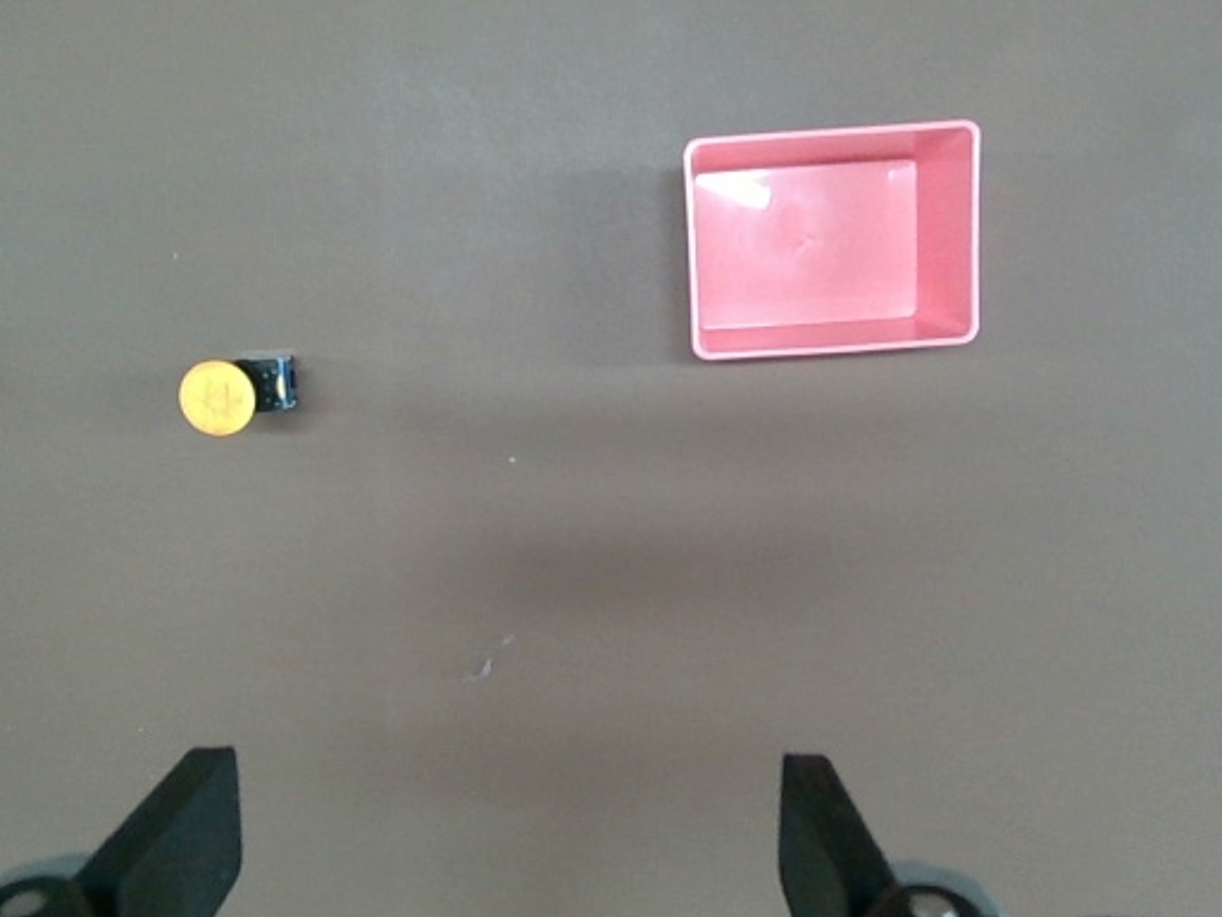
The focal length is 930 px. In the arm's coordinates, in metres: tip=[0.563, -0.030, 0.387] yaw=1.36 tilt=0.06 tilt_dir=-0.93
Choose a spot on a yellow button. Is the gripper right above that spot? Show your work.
Yellow button: at (217, 396)
Going straight down, the gripper lands at: (581, 436)
Gap right in the picture ≈ -0.183 m
Gap up in the picture ≈ 0.035 m
Picture right, in the arm's axes = (cos(yaw), sin(yaw)) = (cos(1.36), sin(1.36)) = (0.209, 0.978)
Picture up, in the arm's axes = (-sin(yaw), cos(yaw)) = (-0.978, 0.209)
Move = gap right · picture right + gap up · picture up = -0.183 · (0.209, 0.978) + 0.035 · (-0.978, 0.209) = (-0.072, -0.172) m
Goal = tip + move = (0.563, -0.030) + (-0.072, -0.172) = (0.491, -0.202) m
Distance to move = √((-0.072)² + (-0.172)²) = 0.186 m
Lined up (within 0.02 m)? 0.186 ≥ 0.02, so no
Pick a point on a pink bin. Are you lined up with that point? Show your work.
Pink bin: at (830, 234)
Going straight down, the gripper lands at: (581, 436)
Gap right in the picture ≈ 0.144 m
Gap up in the picture ≈ 0.117 m
Picture right, in the arm's axes = (cos(yaw), sin(yaw)) = (cos(1.36), sin(1.36)) = (0.209, 0.978)
Picture up, in the arm's axes = (-sin(yaw), cos(yaw)) = (-0.978, 0.209)
Move = gap right · picture right + gap up · picture up = 0.144 · (0.209, 0.978) + 0.117 · (-0.978, 0.209) = (-0.084, 0.165) m
Goal = tip + move = (0.563, -0.030) + (-0.084, 0.165) = (0.479, 0.135) m
Distance to move = √((-0.084)² + 0.165²) = 0.185 m
Lined up (within 0.02 m)? 0.185 ≥ 0.02, so no
